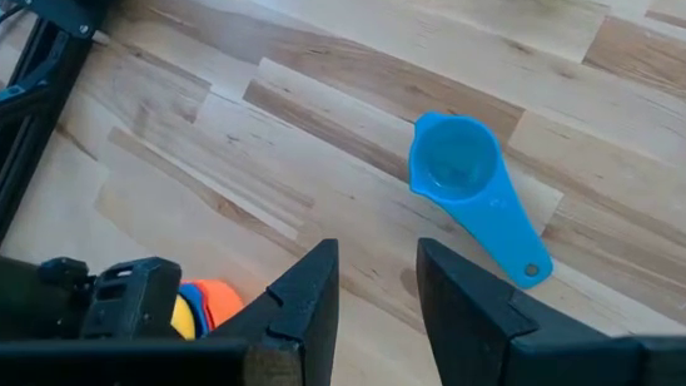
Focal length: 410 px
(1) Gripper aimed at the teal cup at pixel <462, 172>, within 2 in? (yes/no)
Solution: No.
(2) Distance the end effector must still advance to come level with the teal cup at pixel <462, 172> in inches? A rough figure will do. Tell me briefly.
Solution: Approximately 7 in.
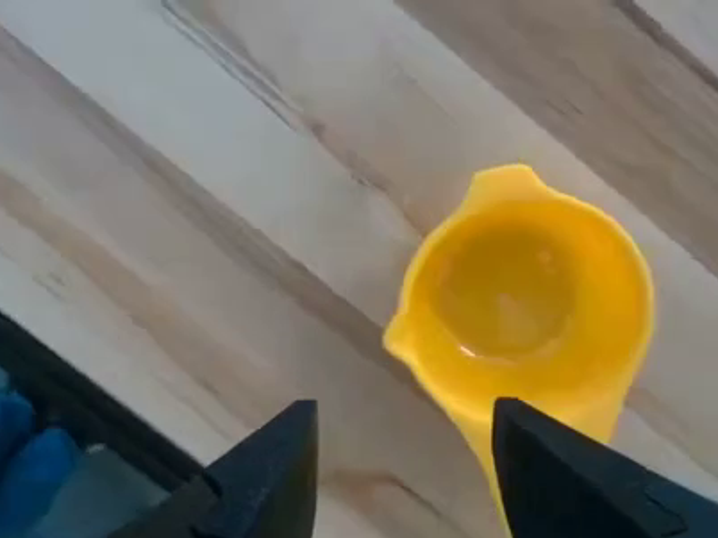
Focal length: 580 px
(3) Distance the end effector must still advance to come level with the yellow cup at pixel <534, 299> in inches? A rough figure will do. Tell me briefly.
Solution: Approximately 4 in.
